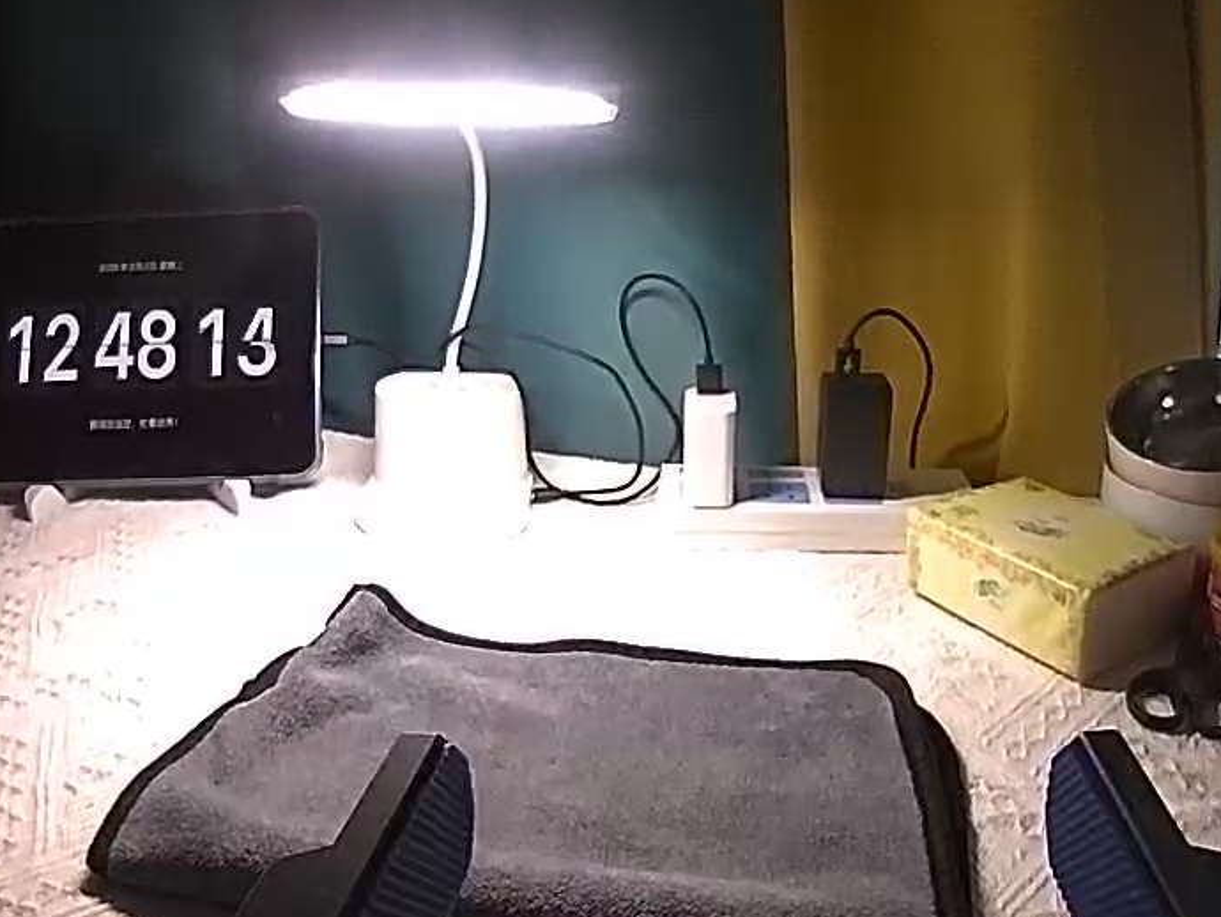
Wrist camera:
Which half of the frame is the worse place to drop a tool that must not touch the tablet clock near (130,351), right or left?
left
If the camera were level and pointing due south, would the tissue box near (1053,574) be toward the west or east?
west
Which half of the photo could you skip when looking for the tissue box near (1053,574), left or right?
left
